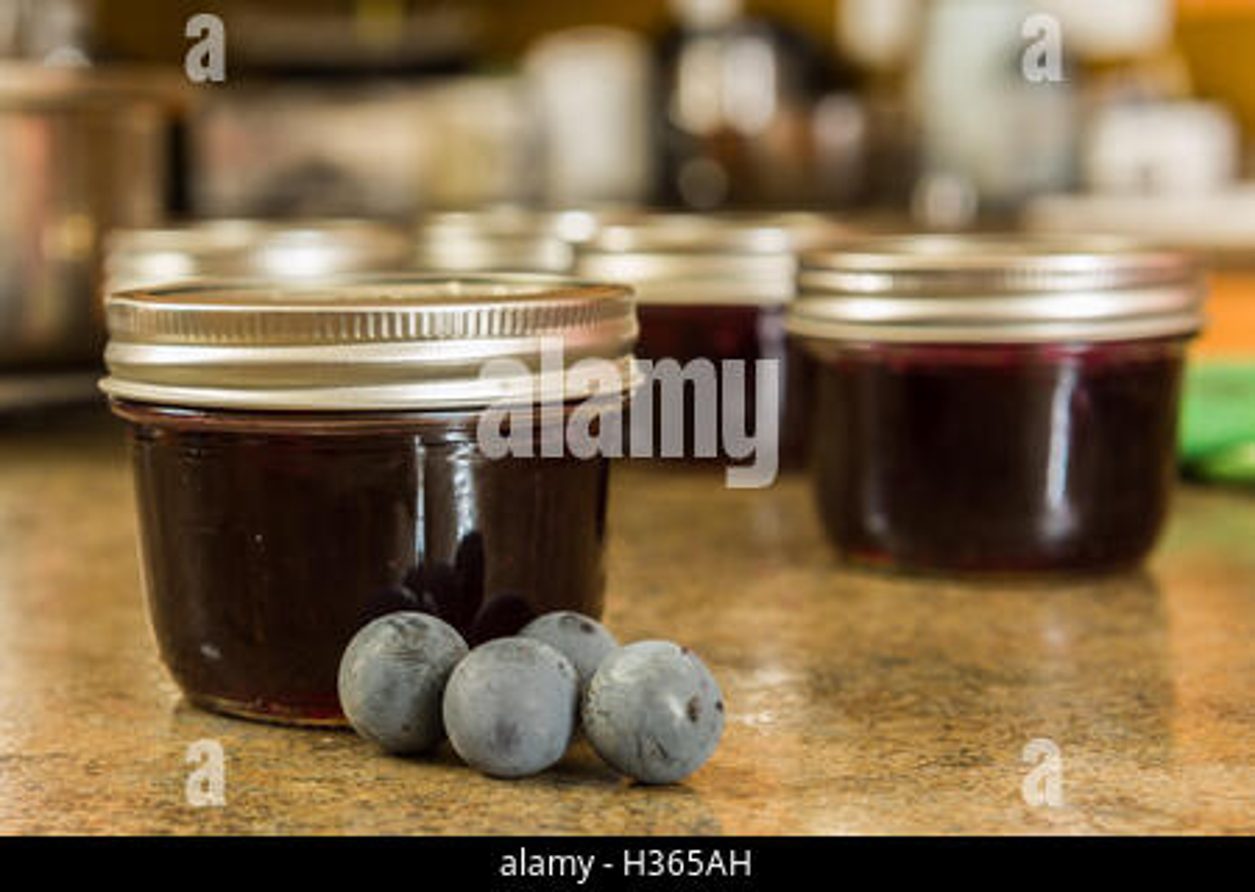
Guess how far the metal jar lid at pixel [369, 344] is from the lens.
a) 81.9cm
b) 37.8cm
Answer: b
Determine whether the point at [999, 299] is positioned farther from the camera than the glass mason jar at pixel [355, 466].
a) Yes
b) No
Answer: a
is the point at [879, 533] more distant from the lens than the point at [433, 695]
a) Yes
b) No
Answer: a
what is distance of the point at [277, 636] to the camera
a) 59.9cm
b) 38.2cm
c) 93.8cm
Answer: b
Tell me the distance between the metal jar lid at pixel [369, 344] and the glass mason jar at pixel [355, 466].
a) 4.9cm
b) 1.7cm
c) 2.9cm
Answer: b
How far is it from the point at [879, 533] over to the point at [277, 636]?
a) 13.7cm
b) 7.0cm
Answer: a
